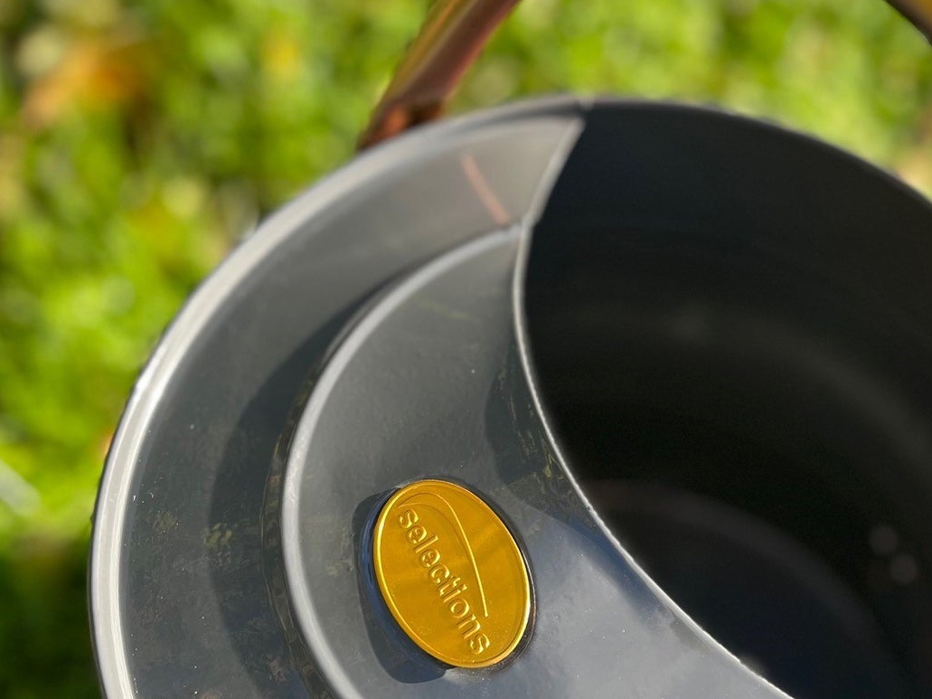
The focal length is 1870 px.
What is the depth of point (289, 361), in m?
0.38
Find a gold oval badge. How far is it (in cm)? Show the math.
Pixel: (451, 573)
Edge pixels: (404, 487), (498, 660)
Size in the image = √((498 − 404)² + (660 − 487)²) = 197 px
Real size ≈ 3.8 cm
Depth = focal length × real size ÷ size in the image = 1870 × 3.8 ÷ 197 = 36.1 cm
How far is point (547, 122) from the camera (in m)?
0.41
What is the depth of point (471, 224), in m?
0.40
